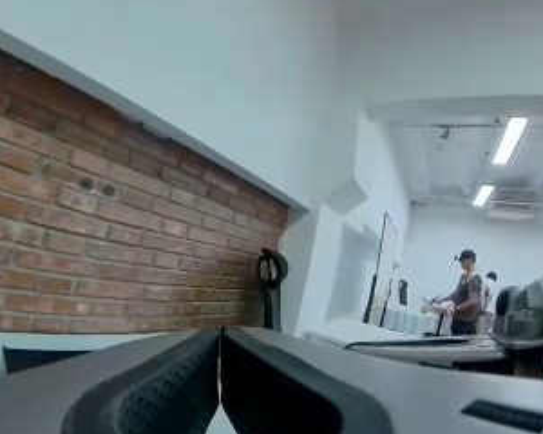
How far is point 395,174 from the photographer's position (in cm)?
402.3

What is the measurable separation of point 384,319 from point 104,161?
147.09 inches

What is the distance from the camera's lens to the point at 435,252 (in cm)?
596.0

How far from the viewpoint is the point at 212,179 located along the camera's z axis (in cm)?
103.8

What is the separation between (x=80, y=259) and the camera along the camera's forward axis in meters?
0.63

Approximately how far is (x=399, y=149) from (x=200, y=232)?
4.07 metres

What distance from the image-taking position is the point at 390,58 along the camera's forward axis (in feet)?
5.05

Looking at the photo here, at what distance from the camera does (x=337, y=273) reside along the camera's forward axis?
205.5cm

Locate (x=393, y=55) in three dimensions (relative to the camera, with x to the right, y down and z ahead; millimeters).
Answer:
(804, -993, 1533)

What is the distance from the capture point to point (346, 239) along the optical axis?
2.13m

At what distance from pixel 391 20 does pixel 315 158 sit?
1163 mm

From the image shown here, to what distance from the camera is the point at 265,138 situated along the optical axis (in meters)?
1.08

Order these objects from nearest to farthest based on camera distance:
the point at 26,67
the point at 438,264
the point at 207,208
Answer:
the point at 26,67, the point at 207,208, the point at 438,264

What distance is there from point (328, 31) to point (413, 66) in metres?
0.59

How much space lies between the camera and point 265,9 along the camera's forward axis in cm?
100.4

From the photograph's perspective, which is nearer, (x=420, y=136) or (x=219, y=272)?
(x=219, y=272)

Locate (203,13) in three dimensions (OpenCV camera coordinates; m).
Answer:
(-0.196, -0.659, 0.725)

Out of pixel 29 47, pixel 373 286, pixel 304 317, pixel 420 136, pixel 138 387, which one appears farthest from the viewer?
pixel 420 136

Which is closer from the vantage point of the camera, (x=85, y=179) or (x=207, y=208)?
(x=85, y=179)

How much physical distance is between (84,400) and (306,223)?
147.4cm

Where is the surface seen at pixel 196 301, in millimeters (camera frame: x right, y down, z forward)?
(-289, 339, 1036)

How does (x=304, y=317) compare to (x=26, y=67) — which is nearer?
(x=26, y=67)

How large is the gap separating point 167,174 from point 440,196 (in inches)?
253.15
